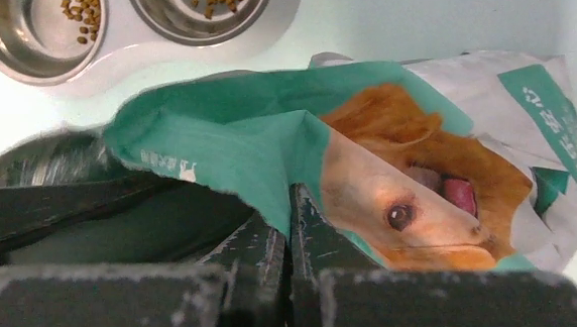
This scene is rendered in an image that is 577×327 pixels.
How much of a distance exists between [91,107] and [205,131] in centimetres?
36.4

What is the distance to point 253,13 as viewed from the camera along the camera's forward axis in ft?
1.179

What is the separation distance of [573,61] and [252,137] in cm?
38.3

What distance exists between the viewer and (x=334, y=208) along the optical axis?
0.164 metres

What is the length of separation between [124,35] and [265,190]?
1.044 feet

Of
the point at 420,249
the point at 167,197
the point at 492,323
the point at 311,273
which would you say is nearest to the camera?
the point at 492,323

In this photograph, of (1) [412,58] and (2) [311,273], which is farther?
(1) [412,58]

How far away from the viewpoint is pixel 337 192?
163 mm

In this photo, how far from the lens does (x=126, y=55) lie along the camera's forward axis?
39.0cm

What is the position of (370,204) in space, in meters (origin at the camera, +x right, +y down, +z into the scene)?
(0.031, 0.015, 0.167)

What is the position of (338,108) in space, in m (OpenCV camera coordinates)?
(0.020, -0.023, 0.177)

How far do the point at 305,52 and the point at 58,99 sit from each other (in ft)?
0.855

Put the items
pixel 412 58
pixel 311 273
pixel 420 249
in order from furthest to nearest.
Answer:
pixel 412 58, pixel 420 249, pixel 311 273

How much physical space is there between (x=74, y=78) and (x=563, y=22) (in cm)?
44.5

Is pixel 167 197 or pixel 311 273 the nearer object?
pixel 311 273

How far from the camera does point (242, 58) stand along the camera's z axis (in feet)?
1.354

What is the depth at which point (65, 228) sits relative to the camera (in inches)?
5.26

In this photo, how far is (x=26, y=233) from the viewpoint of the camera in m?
0.122

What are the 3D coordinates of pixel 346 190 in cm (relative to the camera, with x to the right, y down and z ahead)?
(2.2, 1.0, 16.3)

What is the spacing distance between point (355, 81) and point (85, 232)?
0.377 ft

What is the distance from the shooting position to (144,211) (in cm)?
15.1

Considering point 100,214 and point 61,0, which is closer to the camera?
point 100,214

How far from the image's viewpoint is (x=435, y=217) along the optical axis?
17.3cm
